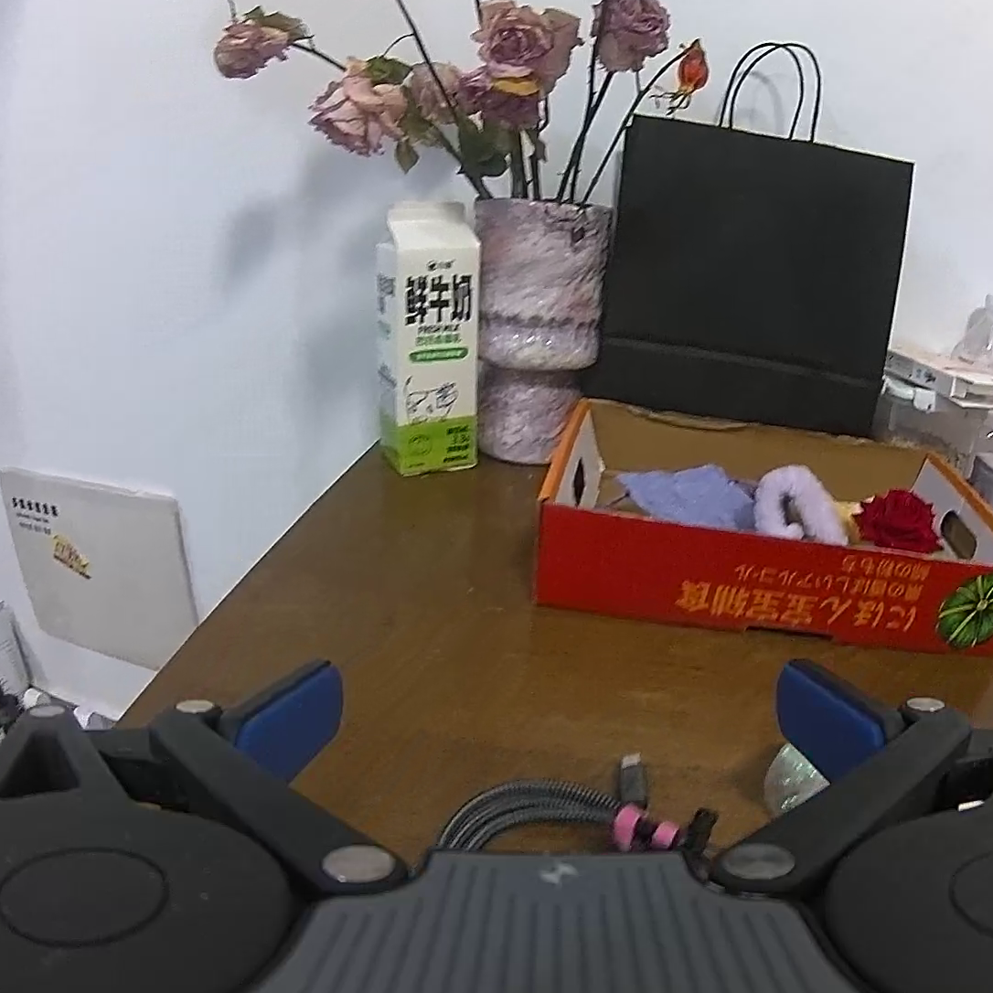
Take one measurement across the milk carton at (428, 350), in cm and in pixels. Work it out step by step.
True size: about 23.1 cm
Opposite edges: (428, 204), (428, 472)
Size in the image = 472 - 204 = 268 px
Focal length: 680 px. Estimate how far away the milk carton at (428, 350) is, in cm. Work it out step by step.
Distance from the camera = focal length * true size / size in the image = 680 * 23.1 / 268 = 58.6 cm
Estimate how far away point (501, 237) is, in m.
0.539
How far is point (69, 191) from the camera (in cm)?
66.6
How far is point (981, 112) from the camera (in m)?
0.532
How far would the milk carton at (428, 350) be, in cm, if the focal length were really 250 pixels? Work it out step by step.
Distance from the camera = focal length * true size / size in the image = 250 * 23.1 / 268 = 21.5 cm
